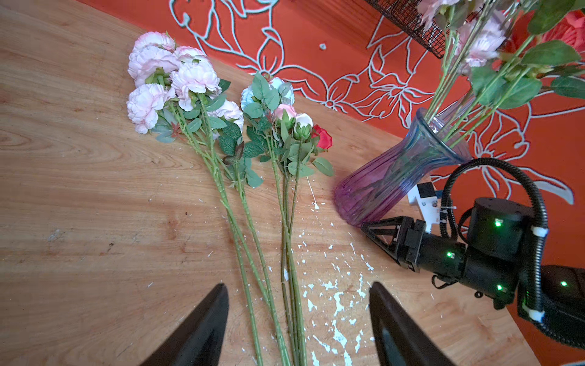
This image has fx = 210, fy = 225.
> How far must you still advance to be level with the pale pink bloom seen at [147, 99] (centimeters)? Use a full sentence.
Along where the gripper points, the separation between its tips and the pale pink bloom seen at [147, 99] is 24.4 centimeters.
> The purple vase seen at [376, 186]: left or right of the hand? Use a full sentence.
To bring the tool in line with the purple vase seen at [376, 186], nudge it right.
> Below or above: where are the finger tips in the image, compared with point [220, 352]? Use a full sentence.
The finger tips appear above point [220, 352] in the image.
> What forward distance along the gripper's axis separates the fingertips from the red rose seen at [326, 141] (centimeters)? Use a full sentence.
In the pointing direction, the distance still to close between the jaws and the red rose seen at [326, 141] is 40.2 centimeters.
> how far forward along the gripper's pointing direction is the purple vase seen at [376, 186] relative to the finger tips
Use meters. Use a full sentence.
Measured along the approach axis, the fingertips are short of the purple vase seen at [376, 186] by 0.271 meters.
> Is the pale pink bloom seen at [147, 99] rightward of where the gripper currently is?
no
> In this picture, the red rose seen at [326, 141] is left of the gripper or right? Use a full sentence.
Relative to the gripper, the red rose seen at [326, 141] is on the right.
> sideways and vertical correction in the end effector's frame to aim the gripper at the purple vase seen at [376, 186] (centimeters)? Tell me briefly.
Go 15.2 centimeters right and 10.0 centimeters down.
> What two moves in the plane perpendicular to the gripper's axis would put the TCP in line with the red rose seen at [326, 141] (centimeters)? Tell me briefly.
Go 7.4 centimeters right and 6.1 centimeters down.
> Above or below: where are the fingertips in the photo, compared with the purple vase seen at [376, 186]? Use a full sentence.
The fingertips appear below the purple vase seen at [376, 186] in the photo.
